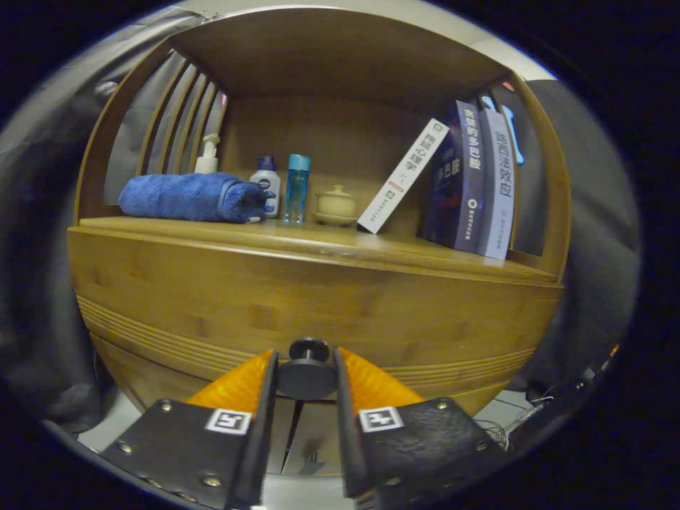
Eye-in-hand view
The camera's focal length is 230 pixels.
Input: Is the surface at (231,324) in front of the round black knob at pixel (307,370), as seen from the camera?
Output: no
Input: Is it the case that the rolled blue towel at pixel (189,197) is closer to the camera than the small lidded pot at pixel (336,202)?
Output: yes
Input: Out of the pump bottle at pixel (207,155) and the countertop at pixel (337,244), which is closer in?
Output: countertop
Input: For the white bottle at pixel (267,183) and the surface at (457,134), whose distance to the camera is larger?
Output: white bottle at pixel (267,183)
Input: Compare the depth of the surface at (154,287) and the surface at (312,370). Which is farther?
Output: surface at (154,287)
Input: In this picture, how far from the camera is the surface at (325,214)? Report lengths in centimetres. Leave out the unit.
Output: 37.5
Input: Range to the surface at (316,218)? Report lengths in centimetres. Leave out the unit.
Output: 38.5
Input: How far is the surface at (358,99) from where the picture was taken? Report lengths in centimetres. Leave out the unit.
Output: 42.7
